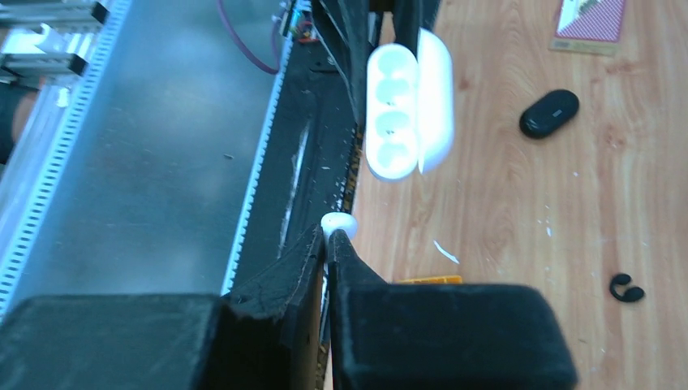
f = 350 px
From the earbud located at [338, 222] to point [39, 162] it is 65 cm.
The 3D distance between point [514, 158] and point [100, 318] comes to 42 cm.
The distance from the camera to the earbud located at [338, 222] comes out to 15 cm.
In the comparison between point [32, 226] and point [100, 318], the closer to the camera is point [100, 318].
In the real scene, point [161, 74] and point [666, 181] are separated by 67 cm, point to point.
The depth of point [574, 243] is 35 cm.
The distance from the camera to point [666, 181] is 35 cm.
The front-to-back separation from point [514, 158] back to point [39, 162] is 18 cm.
